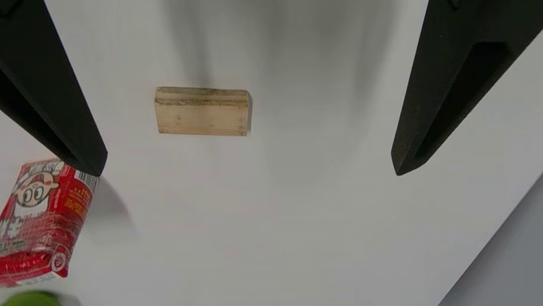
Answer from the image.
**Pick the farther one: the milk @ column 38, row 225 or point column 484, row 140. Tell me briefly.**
I'd go with point column 484, row 140.

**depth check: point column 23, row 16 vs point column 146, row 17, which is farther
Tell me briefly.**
Point column 146, row 17 is the more distant one.

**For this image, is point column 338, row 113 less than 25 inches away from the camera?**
Yep

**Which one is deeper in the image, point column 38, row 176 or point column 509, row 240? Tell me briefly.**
Point column 509, row 240 is more distant.

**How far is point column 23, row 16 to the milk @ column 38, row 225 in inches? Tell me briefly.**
8.6 inches or so.

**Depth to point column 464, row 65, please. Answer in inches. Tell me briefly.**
Close to 3.3 inches.

